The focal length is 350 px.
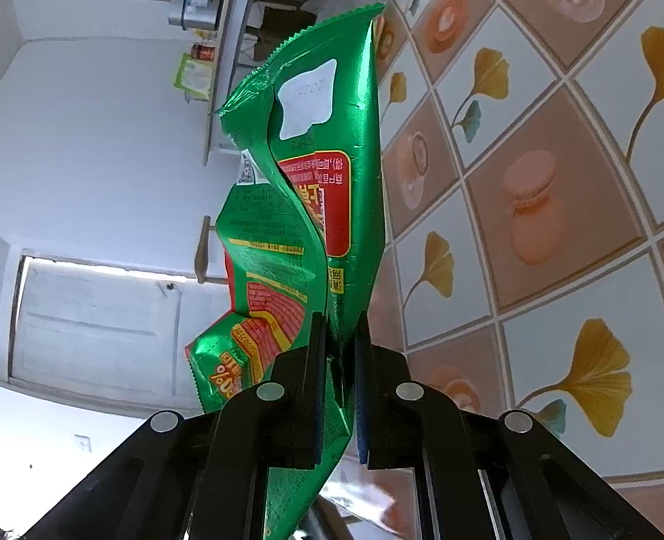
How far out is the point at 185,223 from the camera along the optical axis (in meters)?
2.010

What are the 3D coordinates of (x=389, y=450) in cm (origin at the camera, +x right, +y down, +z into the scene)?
(1.2, 3.9, 6.8)

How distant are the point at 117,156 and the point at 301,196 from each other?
90.43 inches

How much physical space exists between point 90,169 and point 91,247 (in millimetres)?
493

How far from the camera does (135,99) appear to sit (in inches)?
74.37

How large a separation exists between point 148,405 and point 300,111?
8.190 feet

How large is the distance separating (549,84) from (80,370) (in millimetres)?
2615

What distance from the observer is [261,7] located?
1711 mm

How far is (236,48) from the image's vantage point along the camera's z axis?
866mm

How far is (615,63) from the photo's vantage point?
0.121m

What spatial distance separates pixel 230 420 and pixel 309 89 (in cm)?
10.0

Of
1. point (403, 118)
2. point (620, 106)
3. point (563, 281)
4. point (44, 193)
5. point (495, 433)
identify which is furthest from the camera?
point (44, 193)

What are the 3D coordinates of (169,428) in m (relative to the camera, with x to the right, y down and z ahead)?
(-0.035, 0.035, 0.065)

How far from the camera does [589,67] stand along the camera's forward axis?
13.8 cm

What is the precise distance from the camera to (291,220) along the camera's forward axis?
125 millimetres

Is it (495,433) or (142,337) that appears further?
(142,337)

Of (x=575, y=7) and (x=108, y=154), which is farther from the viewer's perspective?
(x=108, y=154)

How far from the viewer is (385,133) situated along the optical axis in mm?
371

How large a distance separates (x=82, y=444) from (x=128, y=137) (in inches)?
85.46

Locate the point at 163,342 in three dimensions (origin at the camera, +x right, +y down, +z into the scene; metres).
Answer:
(-1.102, 0.490, 2.080)

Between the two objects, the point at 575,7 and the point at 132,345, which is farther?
the point at 132,345

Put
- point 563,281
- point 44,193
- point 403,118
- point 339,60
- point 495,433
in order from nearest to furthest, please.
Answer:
point 495,433 < point 339,60 < point 563,281 < point 403,118 < point 44,193

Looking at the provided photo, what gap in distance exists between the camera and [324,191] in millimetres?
106
